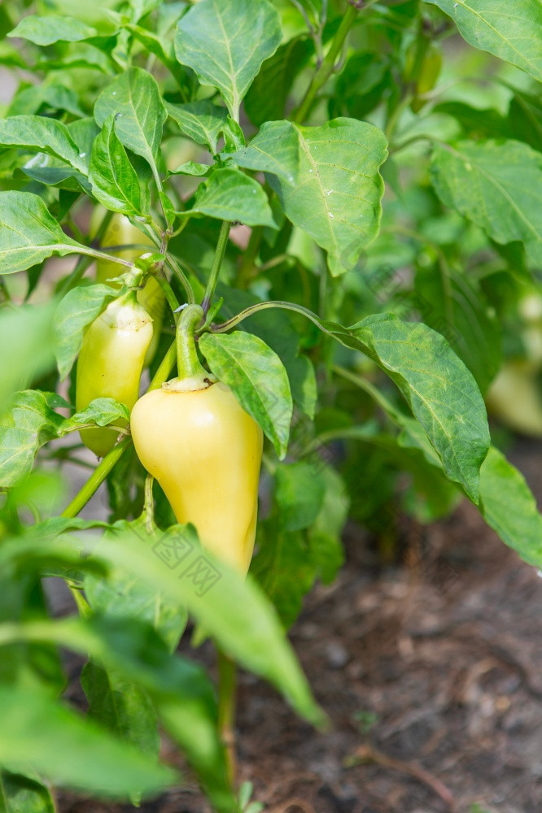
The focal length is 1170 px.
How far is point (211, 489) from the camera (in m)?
0.55
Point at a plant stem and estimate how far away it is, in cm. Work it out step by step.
Pixel: (116, 449)
Endpoints: (69, 517), (175, 348)
Size in the image = sqrt((175 - 69)**2 + (517 - 348)**2) = 199 px
Physical size ~ 9.8 cm
Distance from the camera = focal length * physical size / size in the image = 1170 * 9.8 / 199 = 57.6 cm
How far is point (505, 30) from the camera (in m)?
0.60
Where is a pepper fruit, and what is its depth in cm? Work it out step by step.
Pixel: (203, 451)
Endpoints: (184, 310), (240, 571)
Size in the image = sqrt((240 - 184)**2 + (571 - 310)**2) = 267 px
Physical size ~ 12.5 cm
Distance from the camera = focal length * physical size / size in the image = 1170 * 12.5 / 267 = 54.8 cm
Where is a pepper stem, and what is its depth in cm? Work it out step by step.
Pixel: (189, 354)
Endpoints: (188, 391), (190, 305)
Size in the image = sqrt((190 - 188)**2 + (391 - 305)**2) = 86 px
Physical size ~ 4.1 cm
Distance from the camera = focal length * physical size / size in the image = 1170 * 4.1 / 86 = 55.8 cm
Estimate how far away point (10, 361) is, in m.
0.40
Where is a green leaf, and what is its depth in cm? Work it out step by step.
Pixel: (426, 387)
Endpoints: (298, 306), (483, 458)
Size in the image = sqrt((483 - 298)**2 + (458 - 306)**2) = 239 px
Physical size ~ 11.8 cm
Distance from the camera = focal length * physical size / size in the image = 1170 * 11.8 / 239 = 57.8 cm
